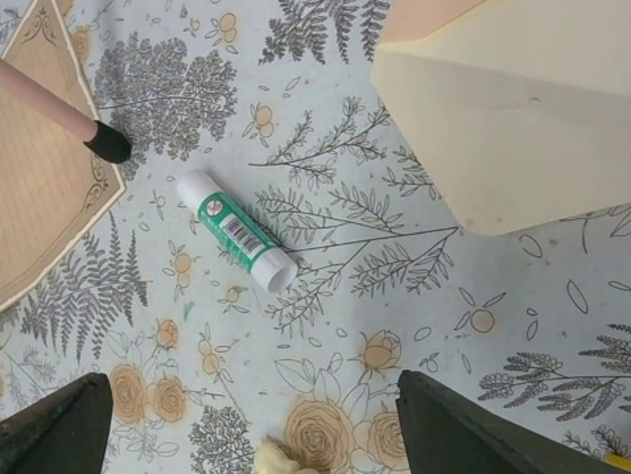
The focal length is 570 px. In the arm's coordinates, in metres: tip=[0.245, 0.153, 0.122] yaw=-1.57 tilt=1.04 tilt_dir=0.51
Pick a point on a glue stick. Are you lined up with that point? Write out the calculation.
Glue stick: pixel (264, 259)
Where the gripper would land if lowered straight down: (435, 354)
Error right in the picture ≈ -0.076 m
Error up in the picture ≈ 0.043 m
Picture right, in the arm's axes = (cos(yaw), sin(yaw)) = (cos(-1.57), sin(-1.57)) = (0.001, -1.000)
Picture up, in the arm's axes = (-sin(yaw), cos(yaw)) = (1.000, 0.001)
Move = error right * picture right + error up * picture up = -0.076 * (0.001, -1.000) + 0.043 * (1.000, 0.001) = (0.043, 0.076) m
New position = tip + move = (0.245, 0.153) + (0.043, 0.076) = (0.288, 0.229) m
Length of the move = sqrt(0.043^2 + 0.076^2) = 0.087 m
Lined up (within 0.02 m)? 0.087 >= 0.02, so no
